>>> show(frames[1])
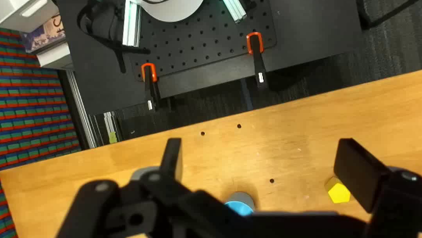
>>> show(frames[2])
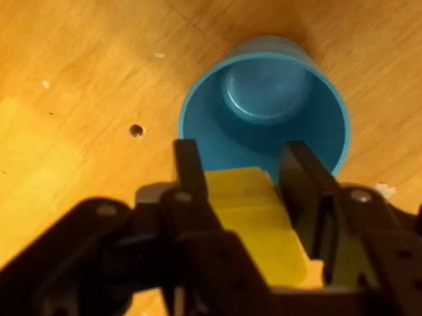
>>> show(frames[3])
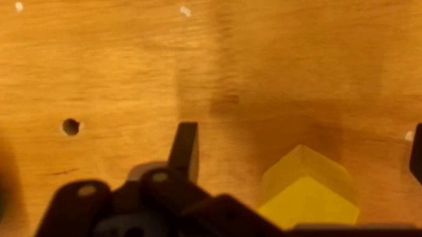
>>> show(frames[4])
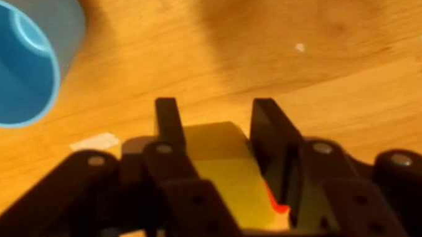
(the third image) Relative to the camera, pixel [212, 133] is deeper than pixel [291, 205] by 4.9 centimeters.
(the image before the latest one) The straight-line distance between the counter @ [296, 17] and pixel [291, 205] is 8.2 centimeters.
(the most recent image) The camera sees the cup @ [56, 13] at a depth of 24.3 centimeters.
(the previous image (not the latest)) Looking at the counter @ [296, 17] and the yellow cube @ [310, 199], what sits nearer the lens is the yellow cube.
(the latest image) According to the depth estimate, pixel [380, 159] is 13.2 centimeters from the camera.
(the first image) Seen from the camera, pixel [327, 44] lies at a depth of 55.4 centimeters.
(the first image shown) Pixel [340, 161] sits 15.7 centimeters from the camera.
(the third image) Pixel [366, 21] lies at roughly 16.8 centimeters from the camera.
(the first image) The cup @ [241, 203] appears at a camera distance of 56.2 centimeters.
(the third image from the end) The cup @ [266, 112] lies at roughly 30.6 centimeters from the camera.
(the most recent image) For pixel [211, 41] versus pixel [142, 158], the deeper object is pixel [211, 41].
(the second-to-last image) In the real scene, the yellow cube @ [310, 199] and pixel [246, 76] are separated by 6.6 centimeters, point to point.
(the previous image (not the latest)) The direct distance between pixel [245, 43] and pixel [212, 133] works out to 4.6 centimeters.
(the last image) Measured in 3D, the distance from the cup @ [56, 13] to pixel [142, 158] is 15.4 centimeters.
